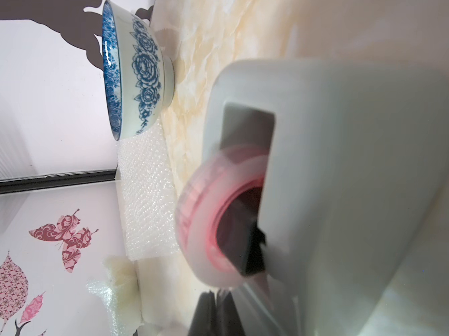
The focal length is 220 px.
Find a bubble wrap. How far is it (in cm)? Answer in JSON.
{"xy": [119, 292], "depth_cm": 54.1}
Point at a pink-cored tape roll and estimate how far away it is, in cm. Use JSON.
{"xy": [232, 173], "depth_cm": 6.4}
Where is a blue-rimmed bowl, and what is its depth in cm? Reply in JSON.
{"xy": [139, 71], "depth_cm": 18.4}
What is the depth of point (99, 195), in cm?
83.0
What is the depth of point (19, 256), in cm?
68.6
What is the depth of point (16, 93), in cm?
41.3
